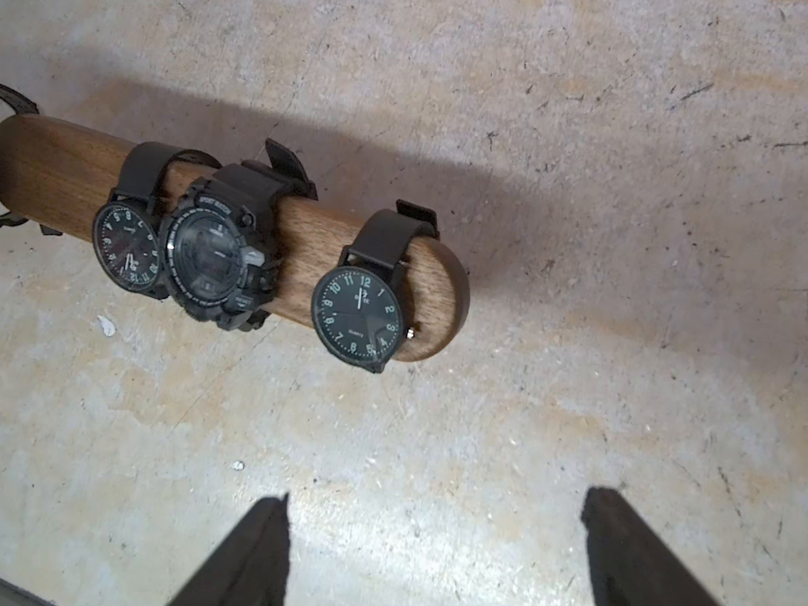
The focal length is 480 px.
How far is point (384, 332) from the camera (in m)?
0.193
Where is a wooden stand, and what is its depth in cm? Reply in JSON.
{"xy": [54, 163], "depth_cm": 22.7}
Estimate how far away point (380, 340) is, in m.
0.194
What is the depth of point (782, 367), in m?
0.241
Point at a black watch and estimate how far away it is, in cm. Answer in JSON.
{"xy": [221, 246], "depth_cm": 19.4}
